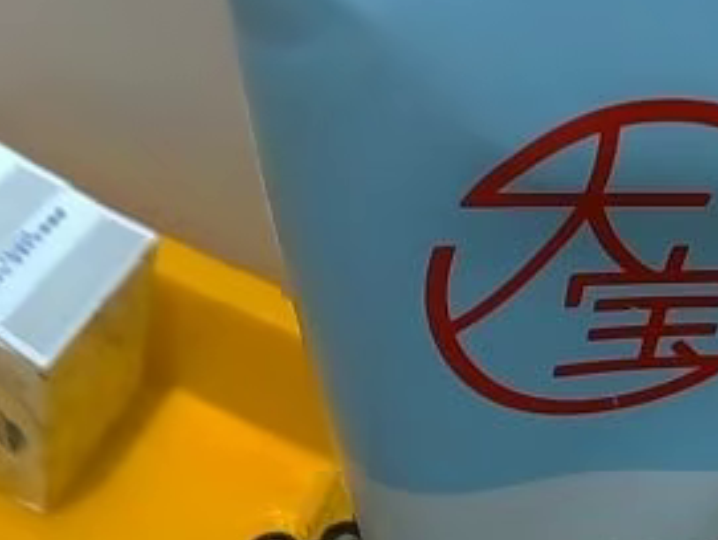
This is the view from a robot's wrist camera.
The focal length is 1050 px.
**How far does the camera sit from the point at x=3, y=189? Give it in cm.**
34.3 centimeters

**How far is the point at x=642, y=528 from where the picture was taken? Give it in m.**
0.115 meters

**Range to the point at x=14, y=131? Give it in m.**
0.400 meters

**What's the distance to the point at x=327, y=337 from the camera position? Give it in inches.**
4.0 inches

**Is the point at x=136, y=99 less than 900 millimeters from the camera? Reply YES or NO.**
YES

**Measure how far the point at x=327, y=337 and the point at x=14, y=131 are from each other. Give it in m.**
0.330 meters

